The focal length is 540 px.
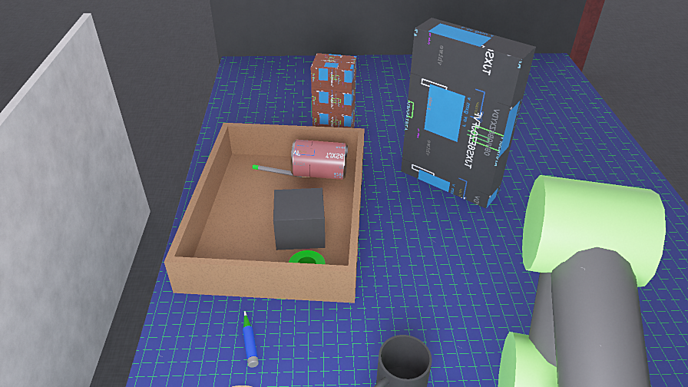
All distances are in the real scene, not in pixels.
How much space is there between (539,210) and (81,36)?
52.01 inches

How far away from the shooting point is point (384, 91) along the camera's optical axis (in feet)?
4.61

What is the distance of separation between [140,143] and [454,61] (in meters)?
1.70

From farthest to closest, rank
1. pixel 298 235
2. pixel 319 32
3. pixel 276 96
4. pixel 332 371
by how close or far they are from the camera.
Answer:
pixel 319 32
pixel 276 96
pixel 298 235
pixel 332 371

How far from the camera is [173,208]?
1960mm

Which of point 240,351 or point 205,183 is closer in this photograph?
point 240,351

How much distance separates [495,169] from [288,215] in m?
0.39

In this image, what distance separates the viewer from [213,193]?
1059mm

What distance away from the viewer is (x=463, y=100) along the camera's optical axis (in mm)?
960

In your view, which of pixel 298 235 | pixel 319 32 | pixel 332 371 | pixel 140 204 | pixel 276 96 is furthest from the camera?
pixel 140 204

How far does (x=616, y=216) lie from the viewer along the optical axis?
1.599 feet

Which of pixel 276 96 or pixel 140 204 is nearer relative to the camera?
pixel 276 96

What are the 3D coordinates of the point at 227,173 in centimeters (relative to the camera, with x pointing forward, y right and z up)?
(113.3, -24.4, 4.3)

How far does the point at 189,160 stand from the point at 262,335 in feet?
4.87

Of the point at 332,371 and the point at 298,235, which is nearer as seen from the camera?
the point at 332,371

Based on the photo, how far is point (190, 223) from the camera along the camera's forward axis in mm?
923

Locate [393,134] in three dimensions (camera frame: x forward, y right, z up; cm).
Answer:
(125.4, 11.5, 13.6)

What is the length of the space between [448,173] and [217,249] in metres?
0.47

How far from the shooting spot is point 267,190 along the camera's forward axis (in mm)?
1092

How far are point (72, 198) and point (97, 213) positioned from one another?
15.5cm

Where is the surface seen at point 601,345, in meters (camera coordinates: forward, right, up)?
(0.453, 0.216, -0.128)

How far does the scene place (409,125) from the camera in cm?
106.6

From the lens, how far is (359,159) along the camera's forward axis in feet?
3.46
